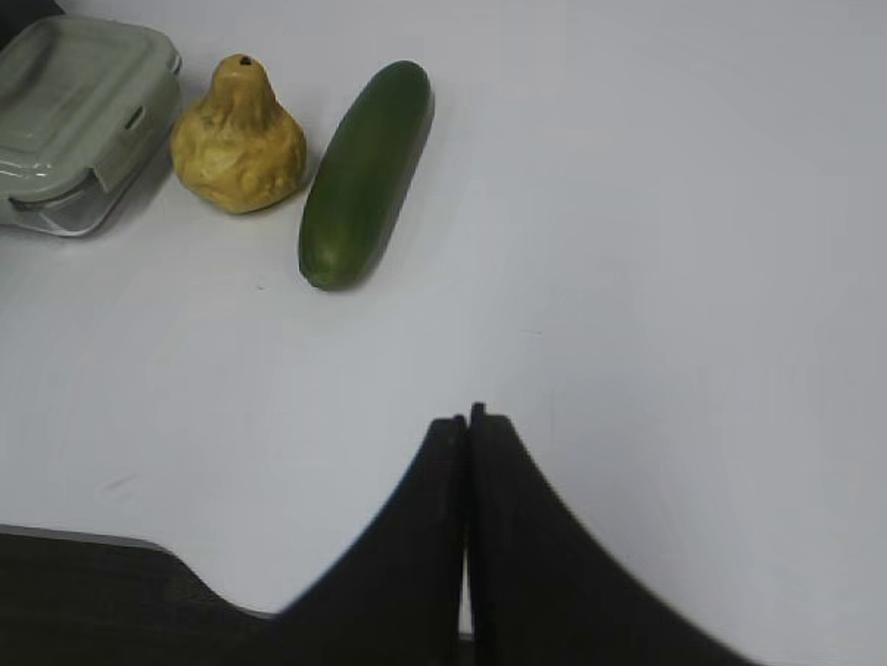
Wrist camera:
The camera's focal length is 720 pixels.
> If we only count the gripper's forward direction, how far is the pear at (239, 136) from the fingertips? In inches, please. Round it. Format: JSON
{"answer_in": 12}
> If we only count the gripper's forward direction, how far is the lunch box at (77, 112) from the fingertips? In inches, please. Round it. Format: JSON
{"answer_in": 13}
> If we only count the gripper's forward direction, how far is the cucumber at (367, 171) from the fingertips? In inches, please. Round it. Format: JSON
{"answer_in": 12}
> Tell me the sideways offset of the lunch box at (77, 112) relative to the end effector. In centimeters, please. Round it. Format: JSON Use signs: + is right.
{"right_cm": -21}
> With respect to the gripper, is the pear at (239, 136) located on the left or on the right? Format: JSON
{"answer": "left"}
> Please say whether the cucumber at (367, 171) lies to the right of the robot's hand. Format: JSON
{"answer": false}
